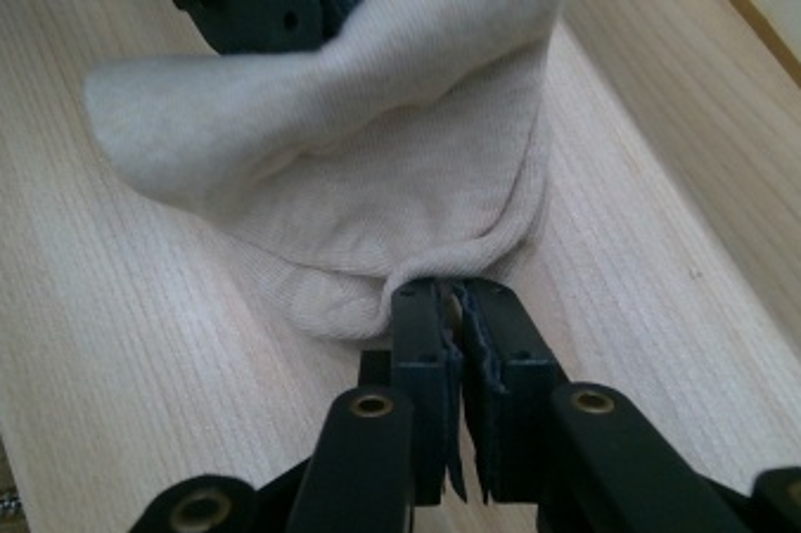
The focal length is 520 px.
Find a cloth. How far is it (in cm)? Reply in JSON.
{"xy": [406, 124], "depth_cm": 8.9}
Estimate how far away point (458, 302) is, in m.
0.088
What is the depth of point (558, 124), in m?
0.131
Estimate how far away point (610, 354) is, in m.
0.117
